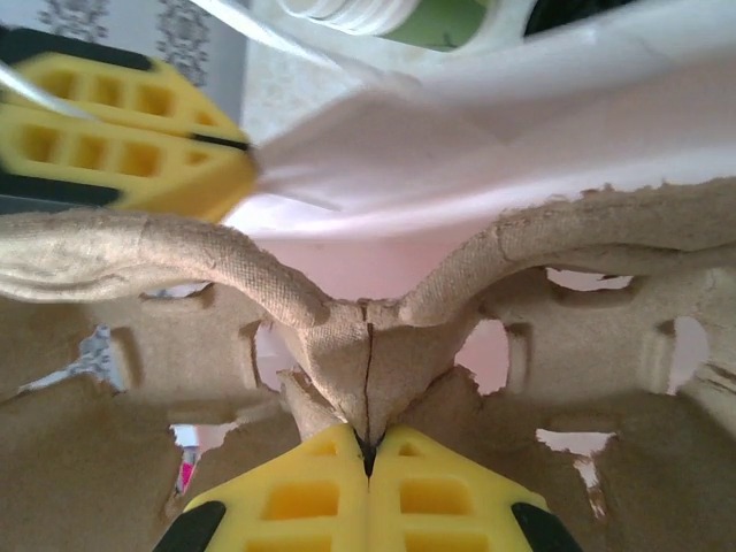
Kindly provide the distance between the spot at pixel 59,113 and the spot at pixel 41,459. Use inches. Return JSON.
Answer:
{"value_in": 3.5}
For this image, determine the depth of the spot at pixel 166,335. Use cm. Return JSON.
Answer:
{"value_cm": 10.8}
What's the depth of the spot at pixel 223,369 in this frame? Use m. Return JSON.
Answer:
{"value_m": 0.112}
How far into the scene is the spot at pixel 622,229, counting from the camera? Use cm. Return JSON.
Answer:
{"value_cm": 7.0}
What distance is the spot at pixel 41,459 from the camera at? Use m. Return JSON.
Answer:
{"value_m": 0.107}
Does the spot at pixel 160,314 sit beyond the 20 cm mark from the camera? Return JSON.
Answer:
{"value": false}
